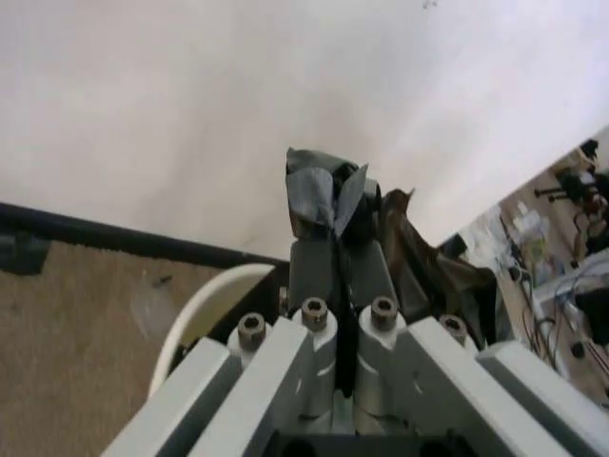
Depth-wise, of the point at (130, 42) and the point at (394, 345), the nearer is the point at (394, 345).
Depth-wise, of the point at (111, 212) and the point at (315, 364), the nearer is the point at (315, 364).
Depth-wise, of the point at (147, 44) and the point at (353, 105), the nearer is the point at (147, 44).
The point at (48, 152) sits 37.6 cm from the camera.
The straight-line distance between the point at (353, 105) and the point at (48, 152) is 38.9 cm.
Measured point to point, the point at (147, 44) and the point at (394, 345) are 33.2 cm apart.
